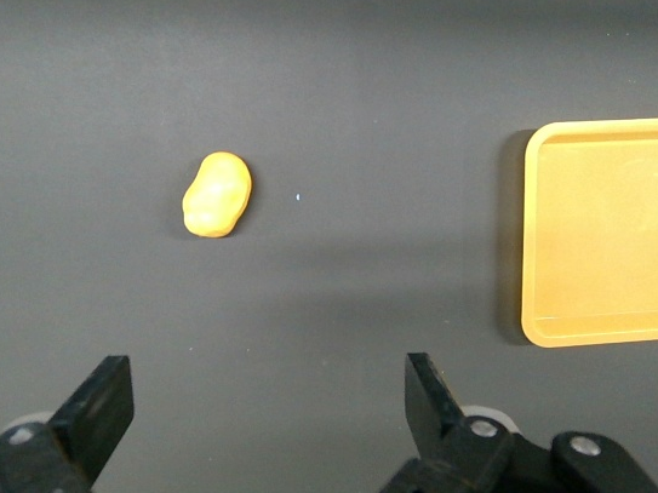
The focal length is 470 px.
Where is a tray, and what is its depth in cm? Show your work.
Pixel: (604, 181)
Edge pixels: (602, 121), (602, 343)
Size in the image = 343 - 121 = 222 px
Real size ≈ 26.3 cm
Distance = focal length × real size / size in the image = 470 × 26.3 / 222 = 55.7 cm
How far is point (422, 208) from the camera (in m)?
0.551
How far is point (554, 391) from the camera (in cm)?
59.0
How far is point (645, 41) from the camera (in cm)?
54.5
